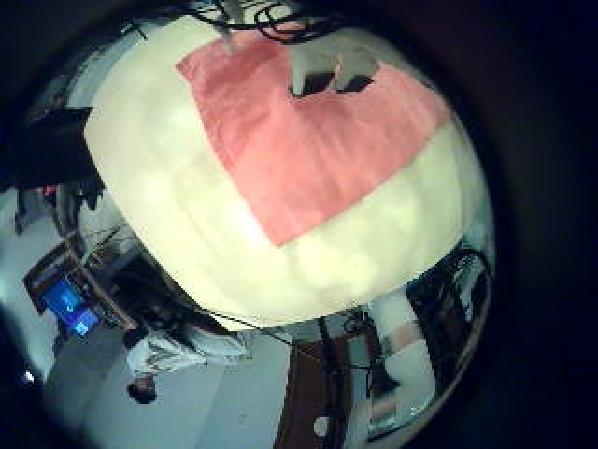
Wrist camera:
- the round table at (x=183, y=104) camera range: round table not visible
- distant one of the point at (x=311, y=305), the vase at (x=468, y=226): no vase visible
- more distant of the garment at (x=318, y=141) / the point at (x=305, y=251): the point at (x=305, y=251)
